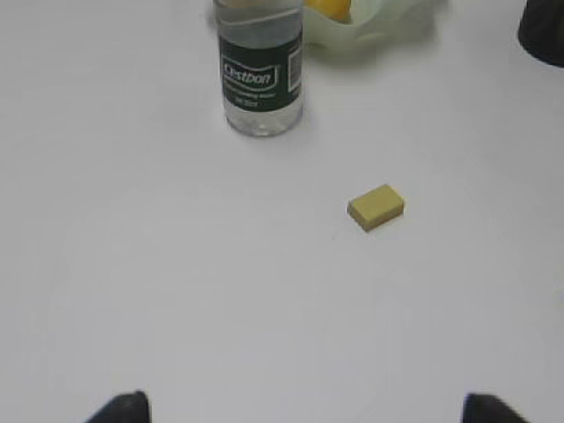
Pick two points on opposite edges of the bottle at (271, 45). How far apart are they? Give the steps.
Physical span ≈ 5.6 cm
Edge pixels: (219, 45), (303, 45)
Span in the image = 303 − 219 = 84 px
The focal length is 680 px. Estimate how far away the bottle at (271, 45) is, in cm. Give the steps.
Distance from the camera = focal length × physical span / span in the image = 680 × 5.6 / 84 = 45.3 cm
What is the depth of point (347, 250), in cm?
43.5
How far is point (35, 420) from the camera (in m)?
0.361
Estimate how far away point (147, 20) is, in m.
0.589
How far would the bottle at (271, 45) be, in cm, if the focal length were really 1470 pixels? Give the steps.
Distance from the camera = focal length × physical span / span in the image = 1470 × 5.6 / 84 = 98.0 cm
